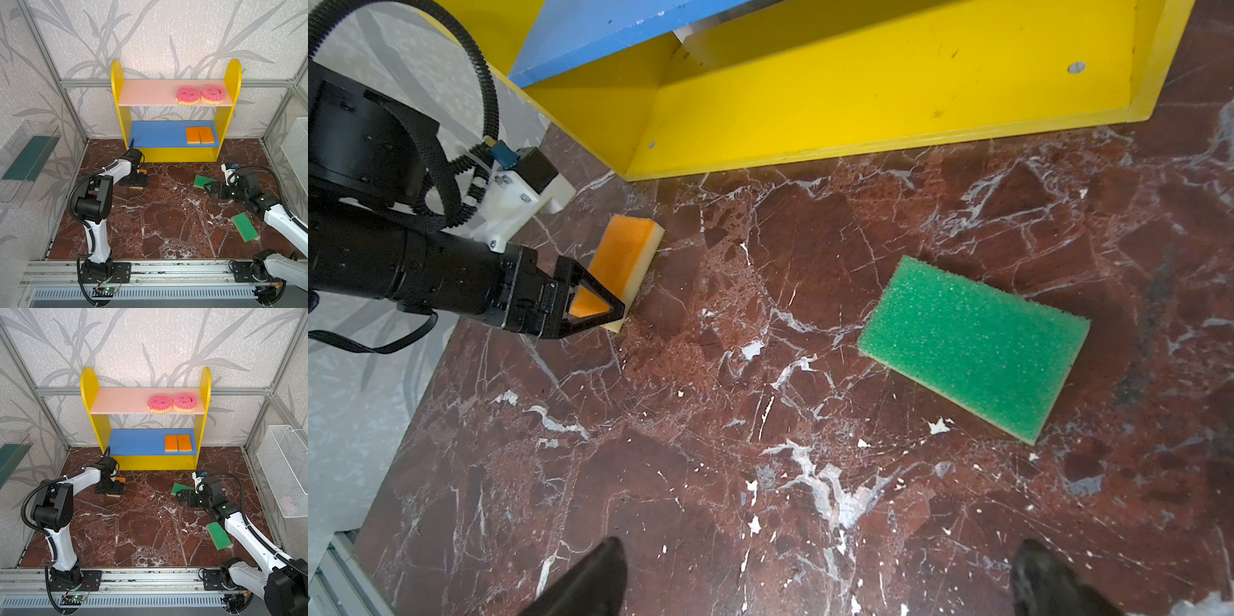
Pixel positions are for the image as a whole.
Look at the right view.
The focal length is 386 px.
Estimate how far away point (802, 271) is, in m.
0.32
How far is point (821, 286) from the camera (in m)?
0.31
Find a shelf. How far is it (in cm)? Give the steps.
Location: (873, 110)
Edges: (514, 85), (1163, 85)
Apparent span = 1163 - 514 = 649 px
Real span ≈ 51.5 cm
Depth = focal length * real span / apparent span = 386 * 51.5 / 649 = 30.6 cm
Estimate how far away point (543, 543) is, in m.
0.36
